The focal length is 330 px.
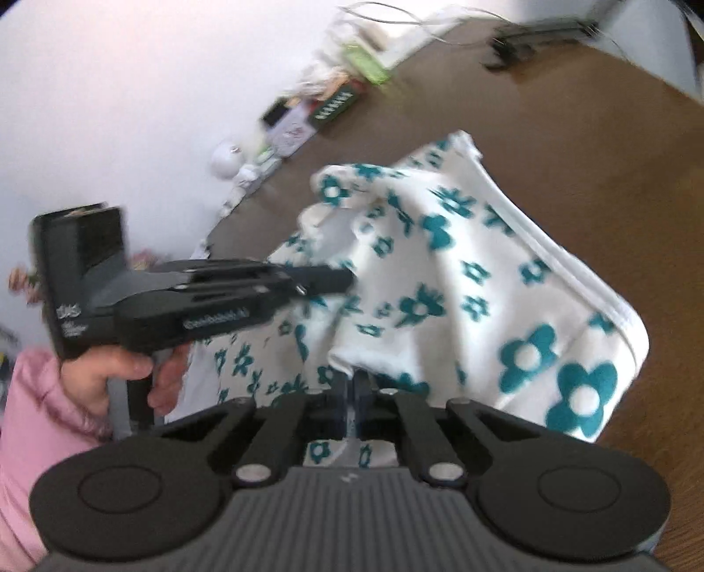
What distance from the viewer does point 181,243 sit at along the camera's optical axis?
2.941ft

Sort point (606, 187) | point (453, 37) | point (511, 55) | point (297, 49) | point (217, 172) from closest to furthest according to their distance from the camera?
point (606, 187) → point (511, 55) → point (453, 37) → point (297, 49) → point (217, 172)

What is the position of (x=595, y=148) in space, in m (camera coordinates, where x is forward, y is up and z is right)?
(0.129, 0.083, 0.133)

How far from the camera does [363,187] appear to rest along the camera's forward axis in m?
0.233

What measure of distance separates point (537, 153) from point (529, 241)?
0.226ft

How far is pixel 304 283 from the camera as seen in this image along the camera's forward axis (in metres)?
0.201

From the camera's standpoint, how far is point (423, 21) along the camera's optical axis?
40.0 cm

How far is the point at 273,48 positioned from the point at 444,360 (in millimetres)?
647

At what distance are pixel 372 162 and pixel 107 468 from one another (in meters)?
0.322

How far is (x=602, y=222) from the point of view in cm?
11.4

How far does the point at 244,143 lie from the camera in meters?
0.655

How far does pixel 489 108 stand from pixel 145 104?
0.735 metres

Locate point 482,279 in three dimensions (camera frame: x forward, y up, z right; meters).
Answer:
(0.146, 0.009, 0.060)

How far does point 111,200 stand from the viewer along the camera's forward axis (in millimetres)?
746

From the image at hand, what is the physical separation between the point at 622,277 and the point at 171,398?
267 mm

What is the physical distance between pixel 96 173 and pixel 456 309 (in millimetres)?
1006

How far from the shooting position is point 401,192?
19.3cm

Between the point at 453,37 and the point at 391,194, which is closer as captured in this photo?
the point at 391,194

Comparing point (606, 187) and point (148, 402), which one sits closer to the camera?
point (606, 187)

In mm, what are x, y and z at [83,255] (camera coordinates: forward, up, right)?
(141, 25, -158)

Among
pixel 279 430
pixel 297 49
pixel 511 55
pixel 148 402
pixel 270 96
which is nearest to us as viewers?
pixel 279 430

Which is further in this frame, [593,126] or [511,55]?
[511,55]

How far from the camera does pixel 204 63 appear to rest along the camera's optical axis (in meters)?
0.490
